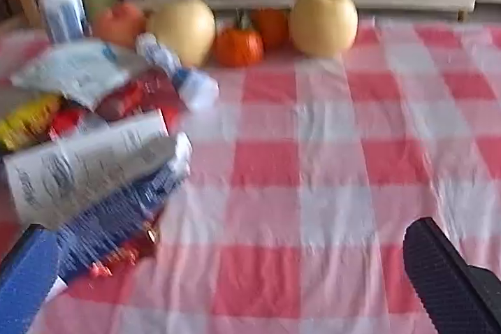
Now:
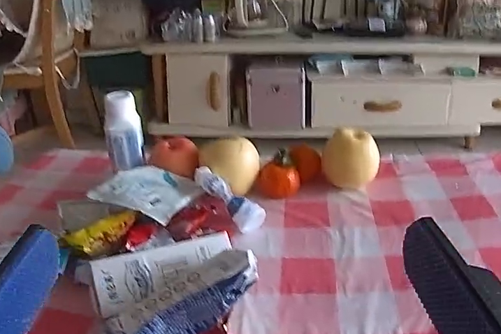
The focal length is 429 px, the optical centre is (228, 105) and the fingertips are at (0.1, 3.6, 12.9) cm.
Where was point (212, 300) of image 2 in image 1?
[128, 204]
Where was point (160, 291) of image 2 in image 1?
[80, 191]
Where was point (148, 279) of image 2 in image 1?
[68, 176]
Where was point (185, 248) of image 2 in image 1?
[112, 135]
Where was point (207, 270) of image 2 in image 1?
[131, 162]
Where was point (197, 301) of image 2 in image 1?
[109, 205]
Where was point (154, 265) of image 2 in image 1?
[75, 157]
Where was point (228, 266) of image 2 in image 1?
[153, 157]
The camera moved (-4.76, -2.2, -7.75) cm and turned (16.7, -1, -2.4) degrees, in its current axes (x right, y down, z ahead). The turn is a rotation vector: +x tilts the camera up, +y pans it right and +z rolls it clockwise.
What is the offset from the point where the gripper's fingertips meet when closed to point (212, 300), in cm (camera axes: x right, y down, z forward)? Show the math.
In image 1: (128, 204)
Lens distortion: large, but it has little effect on this depth
With the camera's turn undone = (128, 204) rotated by (-16.7, 1, 2.4) degrees = (117, 344)
Parallax in x = 117 - 212 = -95 px
Pixels from centre = 117 - 228 = -111 px
Depth = (focal length * move right - pixels from centre * move ahead) / parallax = (429 * (-4.76) - (-111) * (-7.75)) / (-95) = (-2042.04 - 860.25) / (-95) = -2902.29 / (-95) = 30.6 cm
Right of the camera ≈ -1.2 cm
Down from the camera ≈ 15.0 cm
Offset = (right, down, depth) - fingertips = (-1.2, 15.0, 30.6) - (0.1, 3.6, 12.9) = (-1.3, 11.4, 17.7) cm
Between the fingers? no
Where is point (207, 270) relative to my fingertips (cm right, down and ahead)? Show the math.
In image 1: (131, 162)
Lens distortion: small
With the camera's turn undone = (131, 162) rotated by (-16.7, 1, 2.4) degrees = (126, 293)
Parallax in x = 126 - 207 = -81 px
Pixels from centre = 126 - 228 = -102 px
Depth = (focal length * move right - pixels from centre * move ahead) / parallax = (429 * (-4.76) - (-102) * (-7.75)) / (-81) = (-2042.04 - 790.5) / (-81) = -2832.54 / (-81) = 35.0 cm
Right of the camera ≈ -1.8 cm
Down from the camera ≈ 14.2 cm
Offset = (right, down, depth) - fingertips = (-1.8, 14.2, 35.0) - (0.1, 3.6, 12.9) = (-1.9, 10.6, 22.1) cm
Between the fingers? no
